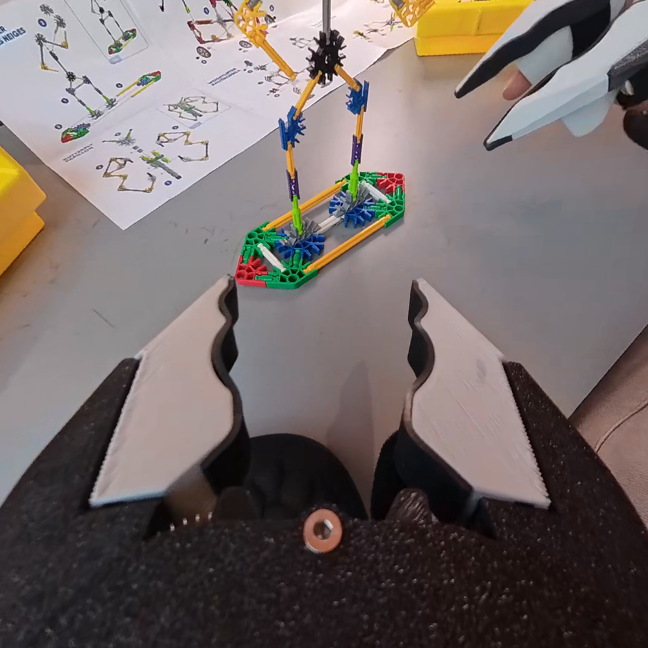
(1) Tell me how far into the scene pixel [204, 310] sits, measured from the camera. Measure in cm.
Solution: Approx. 11.1 cm.
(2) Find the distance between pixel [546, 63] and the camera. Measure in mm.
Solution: Approx. 238 mm.
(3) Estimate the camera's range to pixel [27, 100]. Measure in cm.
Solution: Approx. 35.3 cm.
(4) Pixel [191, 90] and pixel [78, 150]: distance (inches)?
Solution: Approx. 5.7 in.
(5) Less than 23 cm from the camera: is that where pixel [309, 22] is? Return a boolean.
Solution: False
